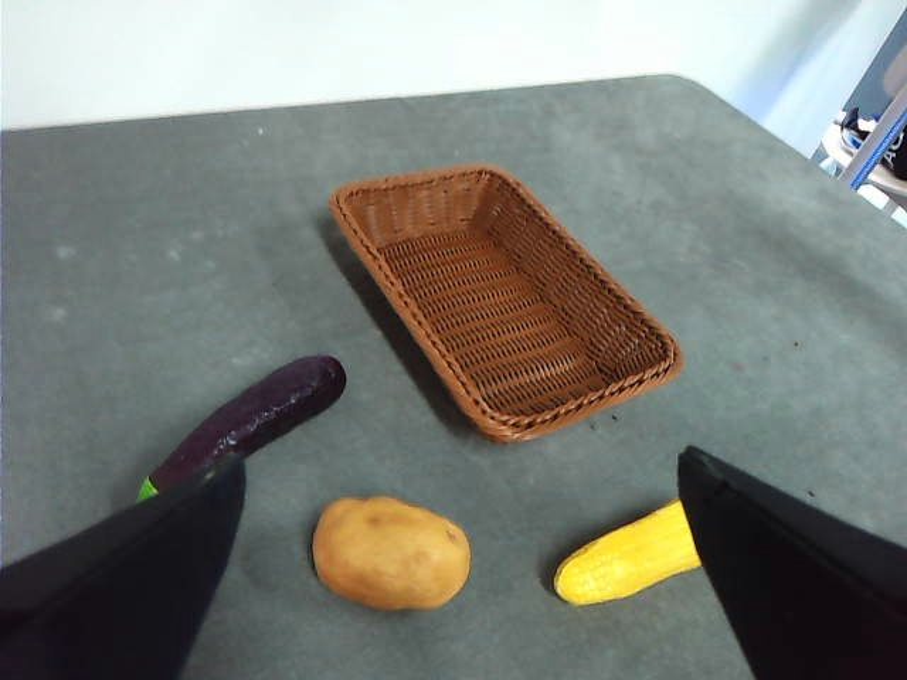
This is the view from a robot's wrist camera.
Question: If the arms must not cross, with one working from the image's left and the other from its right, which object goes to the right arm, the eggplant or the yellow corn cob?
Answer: The yellow corn cob

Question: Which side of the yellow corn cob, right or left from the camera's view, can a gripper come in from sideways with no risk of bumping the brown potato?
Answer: Right

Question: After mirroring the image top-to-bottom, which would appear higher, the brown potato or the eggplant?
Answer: The brown potato

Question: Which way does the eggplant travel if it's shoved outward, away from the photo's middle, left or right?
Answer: Left

